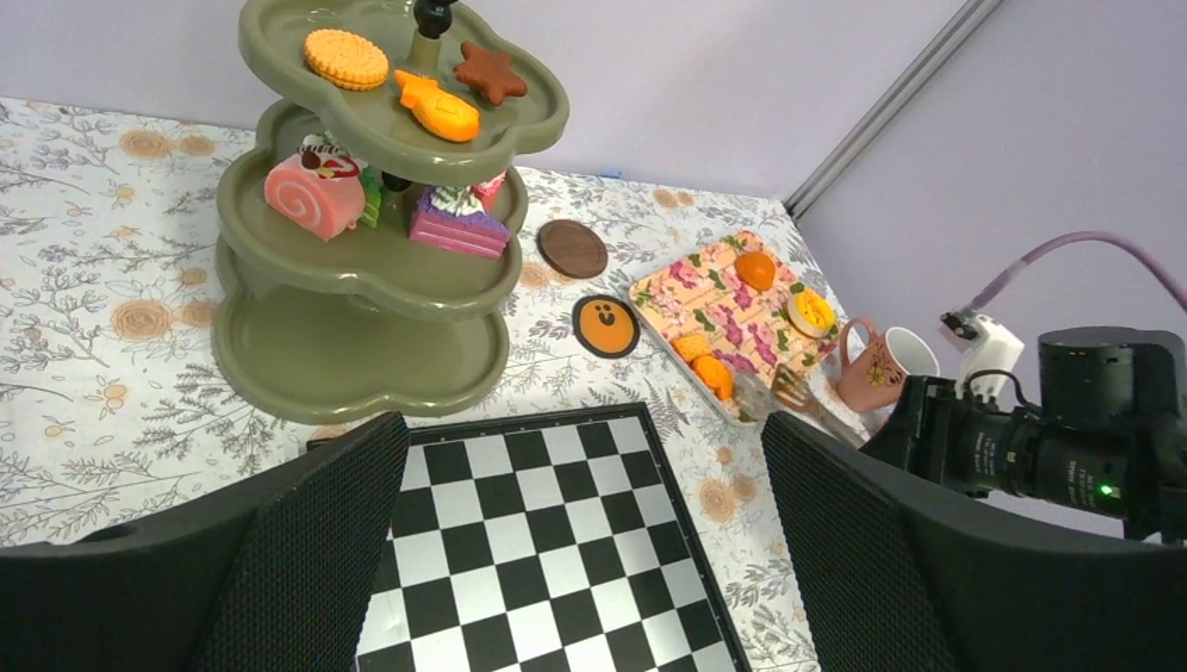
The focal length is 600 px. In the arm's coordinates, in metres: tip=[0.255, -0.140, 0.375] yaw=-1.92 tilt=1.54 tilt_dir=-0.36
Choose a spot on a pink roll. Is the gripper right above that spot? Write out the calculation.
Pink roll: at (324, 203)
Where the gripper would land: (375, 664)
Offset right in the image ≈ -0.111 m
Offset up in the image ≈ 0.243 m
Image right, in the arm's axes = (cos(yaw), sin(yaw)) = (cos(-1.92), sin(-1.92)) = (-0.342, -0.940)
Image up, in the arm's axes = (-sin(yaw), cos(yaw)) = (0.940, -0.342)
Move = offset right * image right + offset up * image up = -0.111 * (-0.342, -0.940) + 0.243 * (0.940, -0.342) = (0.266, 0.021) m
New position = tip + move = (0.255, -0.140) + (0.266, 0.021) = (0.521, -0.119) m
Distance to move = sqrt(0.266^2 + 0.021^2) = 0.267 m
Lined up (within 0.02 m)? 0.267 >= 0.02, so no
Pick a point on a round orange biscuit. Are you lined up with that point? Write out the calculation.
Round orange biscuit: at (343, 56)
Where the gripper would land: (375, 664)
Offset right in the image ≈ -0.116 m
Offset up in the image ≈ 0.276 m
Image right, in the arm's axes = (cos(yaw), sin(yaw)) = (cos(-1.92), sin(-1.92)) = (-0.342, -0.940)
Image up, in the arm's axes = (-sin(yaw), cos(yaw)) = (0.940, -0.342)
Move = offset right * image right + offset up * image up = -0.116 * (-0.342, -0.940) + 0.276 * (0.940, -0.342) = (0.299, 0.015) m
New position = tip + move = (0.255, -0.140) + (0.299, 0.015) = (0.554, -0.125) m
Distance to move = sqrt(0.299^2 + 0.015^2) = 0.299 m
Lined up (within 0.02 m)? 0.299 >= 0.02, so no
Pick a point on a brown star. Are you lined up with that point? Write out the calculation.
Brown star: at (483, 70)
Where the gripper would land: (375, 664)
Offset right in the image ≈ -0.037 m (as if seen from straight overhead; perspective puts the point's pixel right of the landing spot)
Offset up in the image ≈ 0.312 m
Image right, in the arm's axes = (cos(yaw), sin(yaw)) = (cos(-1.92), sin(-1.92)) = (-0.342, -0.940)
Image up, in the arm's axes = (-sin(yaw), cos(yaw)) = (0.940, -0.342)
Move = offset right * image right + offset up * image up = -0.037 * (-0.342, -0.940) + 0.312 * (0.940, -0.342) = (0.306, -0.072) m
New position = tip + move = (0.255, -0.140) + (0.306, -0.072) = (0.561, -0.212) m
Distance to move = sqrt(0.306^2 + (-0.072)^2) = 0.314 m
Lined up (within 0.02 m)? 0.314 >= 0.02, so no
